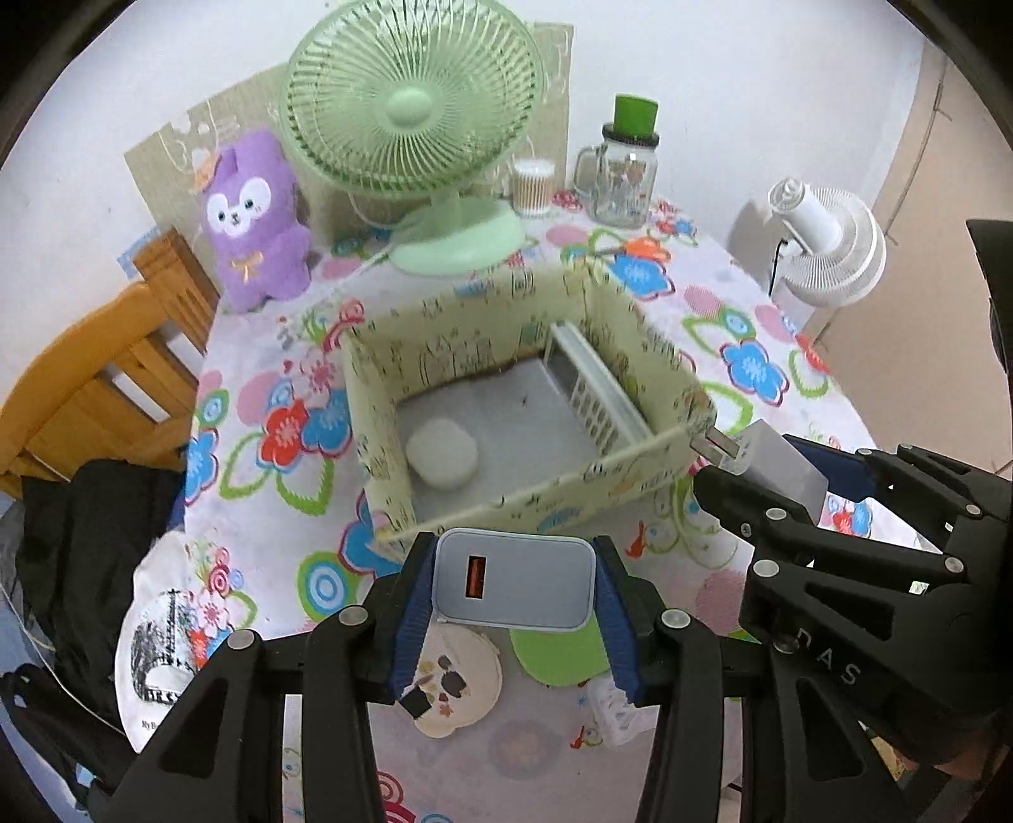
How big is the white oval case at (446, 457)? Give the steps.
Actual span ≈ 5.7 cm
Opposite edges: (417, 428), (470, 481)
Apparent span = √((470 − 417)² + (481 − 428)²) = 75 px
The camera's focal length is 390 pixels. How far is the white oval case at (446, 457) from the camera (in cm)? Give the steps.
Distance from the camera = focal length × actual span / apparent span = 390 × 5.7 / 75 = 29.6 cm
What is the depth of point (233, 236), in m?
0.320
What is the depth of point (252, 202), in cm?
30.9
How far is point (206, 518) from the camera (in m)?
0.281
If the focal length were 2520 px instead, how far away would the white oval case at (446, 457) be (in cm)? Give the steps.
Distance from the camera = focal length × actual span / apparent span = 2520 × 5.7 / 75 = 191.5 cm
